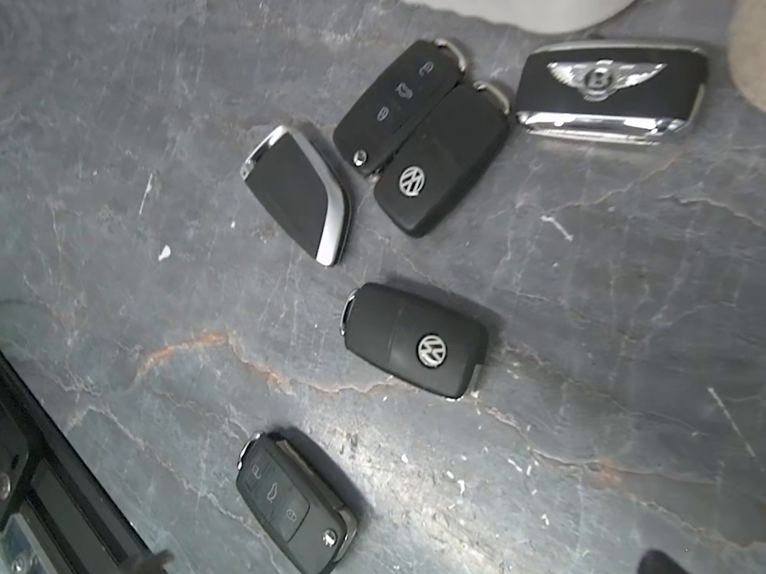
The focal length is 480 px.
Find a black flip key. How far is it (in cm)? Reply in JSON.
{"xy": [287, 173], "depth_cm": 24.9}
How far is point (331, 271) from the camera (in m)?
0.247
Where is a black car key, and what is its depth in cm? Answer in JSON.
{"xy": [416, 338], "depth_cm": 20.3}
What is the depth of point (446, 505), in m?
0.206
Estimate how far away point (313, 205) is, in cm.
24.0
